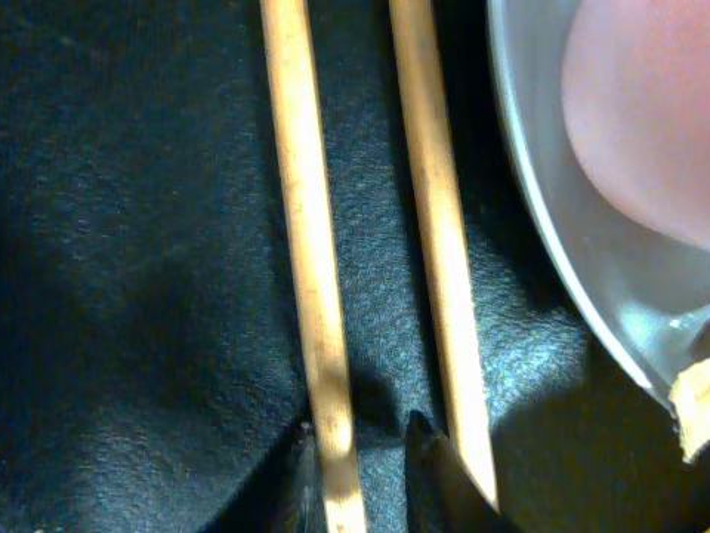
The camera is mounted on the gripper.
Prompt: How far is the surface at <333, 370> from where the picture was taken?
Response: ~9.3 cm

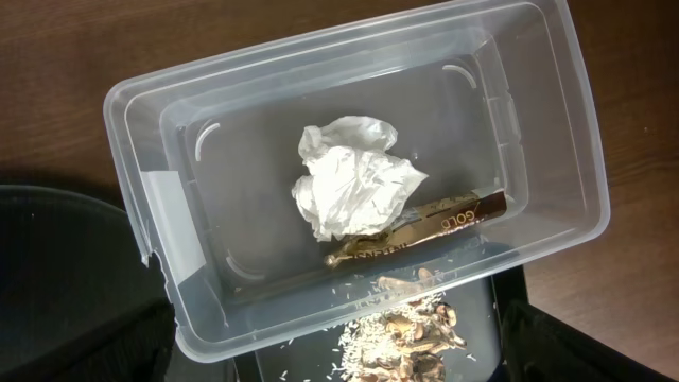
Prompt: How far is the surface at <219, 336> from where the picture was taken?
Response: ~23.8 cm

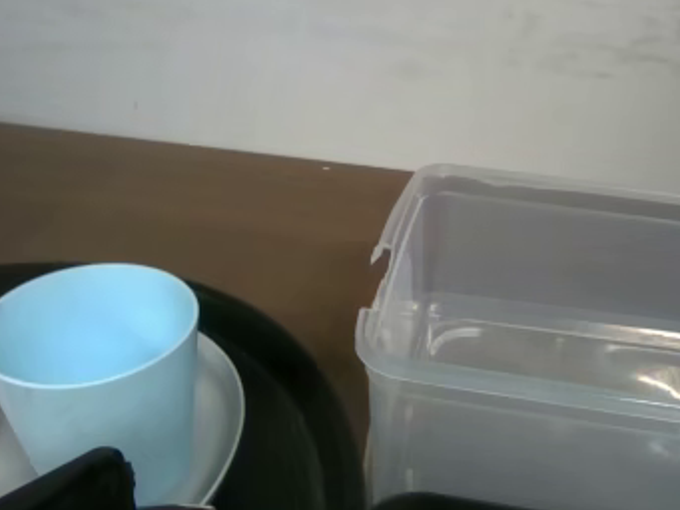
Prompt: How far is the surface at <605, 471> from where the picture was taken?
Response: ~22.4 cm

